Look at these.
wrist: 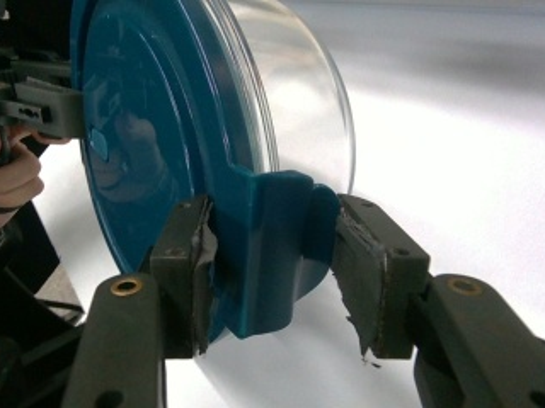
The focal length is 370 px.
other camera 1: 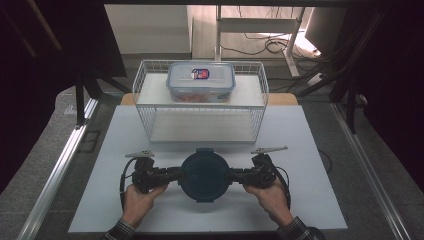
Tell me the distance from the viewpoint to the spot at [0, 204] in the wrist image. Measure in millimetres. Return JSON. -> {"value_mm": 237}
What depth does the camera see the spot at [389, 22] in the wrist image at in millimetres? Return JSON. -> {"value_mm": 251}
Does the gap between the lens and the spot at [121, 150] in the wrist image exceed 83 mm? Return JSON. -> {"value": true}
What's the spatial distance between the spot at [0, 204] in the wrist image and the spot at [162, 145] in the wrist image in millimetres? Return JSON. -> {"value_mm": 191}
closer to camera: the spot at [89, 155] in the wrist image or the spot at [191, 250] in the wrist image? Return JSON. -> {"value": "spot at [191, 250] in the wrist image"}
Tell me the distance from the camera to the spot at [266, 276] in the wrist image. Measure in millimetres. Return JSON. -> {"value_mm": 90}
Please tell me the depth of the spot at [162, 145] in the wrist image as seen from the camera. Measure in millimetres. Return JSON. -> {"value_mm": 120}
